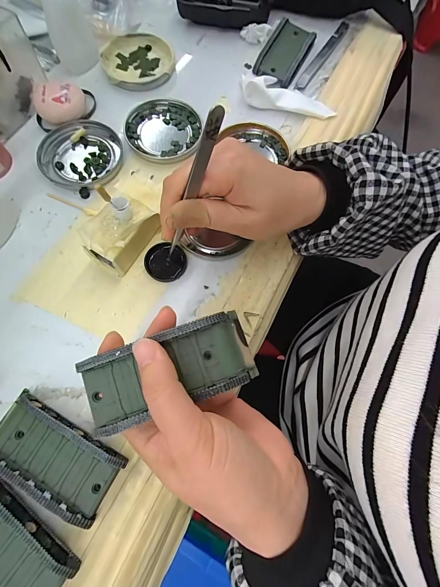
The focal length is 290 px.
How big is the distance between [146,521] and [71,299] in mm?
175

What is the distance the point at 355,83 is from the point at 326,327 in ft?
0.948

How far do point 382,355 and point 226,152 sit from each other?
162mm

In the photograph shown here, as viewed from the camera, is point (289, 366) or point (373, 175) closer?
point (373, 175)

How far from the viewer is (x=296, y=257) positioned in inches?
10.34

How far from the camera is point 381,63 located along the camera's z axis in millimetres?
348

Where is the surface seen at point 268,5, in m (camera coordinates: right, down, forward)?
(0.059, -0.352, 0.349)

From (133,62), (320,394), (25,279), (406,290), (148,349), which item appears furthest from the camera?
(133,62)

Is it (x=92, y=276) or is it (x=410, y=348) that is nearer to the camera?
(x=410, y=348)

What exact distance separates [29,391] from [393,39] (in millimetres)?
572

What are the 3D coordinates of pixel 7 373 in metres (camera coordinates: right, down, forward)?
(-0.167, 0.063, 0.224)

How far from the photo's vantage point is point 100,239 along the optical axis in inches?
8.70

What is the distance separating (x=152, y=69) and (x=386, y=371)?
0.388m

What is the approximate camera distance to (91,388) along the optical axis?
161 millimetres

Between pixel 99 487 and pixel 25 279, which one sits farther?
pixel 25 279

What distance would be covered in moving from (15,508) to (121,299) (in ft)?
0.510

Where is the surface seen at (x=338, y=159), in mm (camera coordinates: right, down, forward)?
(91, -103, 219)

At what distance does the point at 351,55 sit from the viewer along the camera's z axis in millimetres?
345

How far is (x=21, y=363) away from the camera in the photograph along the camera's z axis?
22.7cm

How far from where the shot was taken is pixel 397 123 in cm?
146.7

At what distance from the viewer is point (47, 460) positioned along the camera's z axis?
0.191 meters

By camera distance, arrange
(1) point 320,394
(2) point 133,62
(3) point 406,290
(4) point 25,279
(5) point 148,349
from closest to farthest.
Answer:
(5) point 148,349, (3) point 406,290, (4) point 25,279, (1) point 320,394, (2) point 133,62

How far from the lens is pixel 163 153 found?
0.292m
